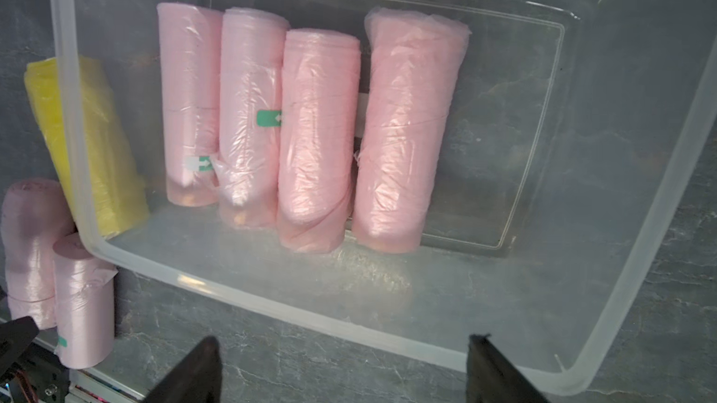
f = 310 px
In a mirrored, selfie-style preview of this shot, which way from the green label at x=268, y=117 is the yellow roll at x=118, y=189: right or left?

right

Would you agree or disagree that, from the camera's view, the pink cylindrical plastic trash-bag roll at x=420, y=43 is not on the gripper's right?

disagree

Suppose the green label at x=268, y=117 is dragged straight away from the yellow roll at x=118, y=189. Which way does it move in the camera's view, left or right?

right

If y increases upward from the bottom of the image, is the y of the pink cylindrical plastic trash-bag roll at x=420, y=43 minus the y of the yellow roll at x=118, y=189 negative or positive?

positive

